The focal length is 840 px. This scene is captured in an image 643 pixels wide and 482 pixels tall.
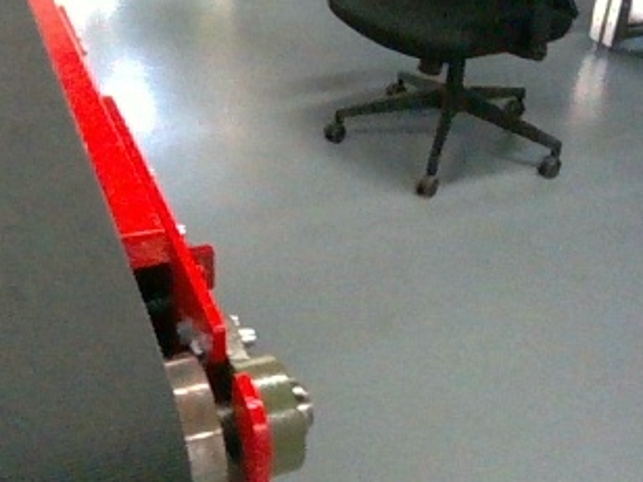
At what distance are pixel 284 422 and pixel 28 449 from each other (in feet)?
0.430

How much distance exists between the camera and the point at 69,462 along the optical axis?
1.277 ft

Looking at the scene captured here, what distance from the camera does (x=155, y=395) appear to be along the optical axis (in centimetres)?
41.8

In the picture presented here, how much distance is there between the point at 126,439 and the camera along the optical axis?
0.402 meters

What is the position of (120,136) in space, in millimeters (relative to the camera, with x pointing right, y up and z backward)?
(-157, 82, -642)

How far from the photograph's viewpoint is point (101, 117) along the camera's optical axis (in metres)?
0.674

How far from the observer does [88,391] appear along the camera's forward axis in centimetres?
41.0

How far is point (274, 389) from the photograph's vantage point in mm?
445

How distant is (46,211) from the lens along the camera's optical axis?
1.773 ft

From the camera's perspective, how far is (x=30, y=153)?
2.006 ft

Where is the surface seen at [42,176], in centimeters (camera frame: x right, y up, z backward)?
(-19.8, 4.6, -58.0)

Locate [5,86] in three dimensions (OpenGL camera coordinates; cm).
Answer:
(-28.0, 13.7, -71.6)

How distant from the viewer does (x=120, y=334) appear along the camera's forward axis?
44.5cm
